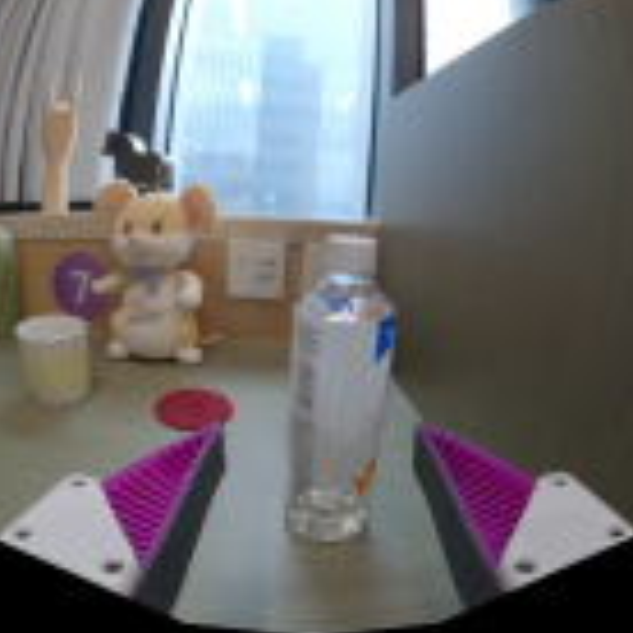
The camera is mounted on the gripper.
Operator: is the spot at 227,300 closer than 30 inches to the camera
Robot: Yes.
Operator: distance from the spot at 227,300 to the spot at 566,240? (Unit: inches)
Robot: Estimated: 20.4 inches.
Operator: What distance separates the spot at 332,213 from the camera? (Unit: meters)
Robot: Roughly 1.303 meters from the viewpoint.
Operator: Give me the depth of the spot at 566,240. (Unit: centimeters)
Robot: Approximately 21.0 centimeters.
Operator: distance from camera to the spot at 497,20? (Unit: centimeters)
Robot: Approximately 113.0 centimeters.
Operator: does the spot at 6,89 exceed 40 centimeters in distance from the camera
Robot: Yes.
